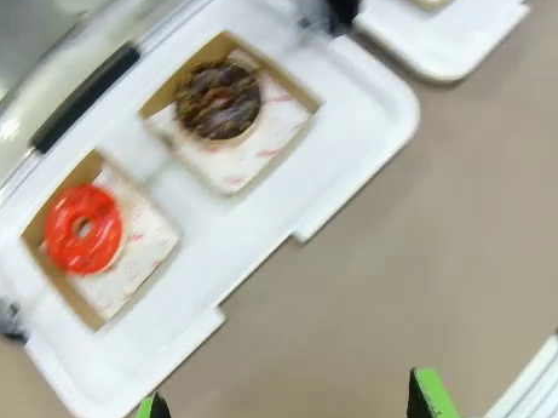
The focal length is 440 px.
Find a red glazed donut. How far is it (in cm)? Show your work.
Pixel: (84, 225)
Edge pixels: (65, 268), (103, 192)
Span in pixels = sqrt((103 - 65)**2 + (268 - 192)**2) = 85 px
Real span ~ 8.4 cm
Depth = focal length * real span / span in pixels = 440 * 8.4 / 85 = 43.5 cm
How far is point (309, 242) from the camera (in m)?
0.415
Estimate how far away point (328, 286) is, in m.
0.408
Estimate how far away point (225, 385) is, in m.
0.410
